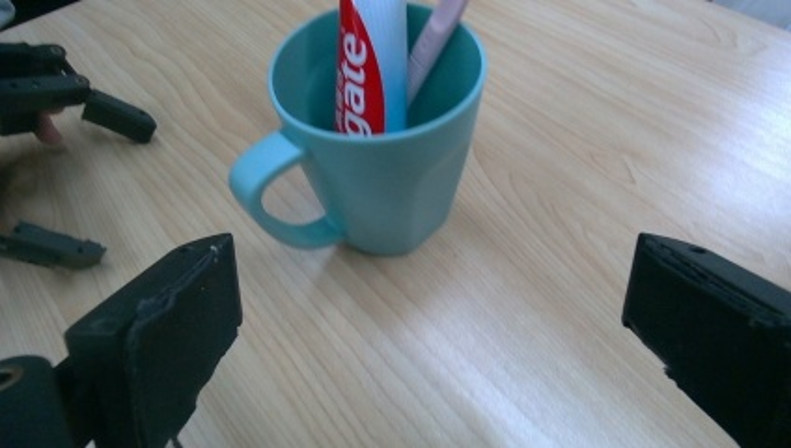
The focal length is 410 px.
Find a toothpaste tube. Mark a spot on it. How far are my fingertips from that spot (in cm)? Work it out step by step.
Where the fingertips would meet: at (426, 247), depth: about 11.2 cm
Toothpaste tube: at (372, 36), depth: about 15.1 cm
Forward = object depth - fingertip depth = 15.1 - 11.2 = 3.9 cm
Right of the fingertips: about -1.7 cm
Down from the fingertips: about -7.6 cm
Total distance = sqrt(forward^2 + right^2 + down^2) = sqrt(3.9^2 + (-1.7)^2 + (-7.6)^2) = 8.7 cm
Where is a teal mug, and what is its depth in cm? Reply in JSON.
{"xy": [383, 178], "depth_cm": 15.7}
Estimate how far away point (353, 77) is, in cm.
16.1
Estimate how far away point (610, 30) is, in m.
0.327
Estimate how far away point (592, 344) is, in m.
0.197
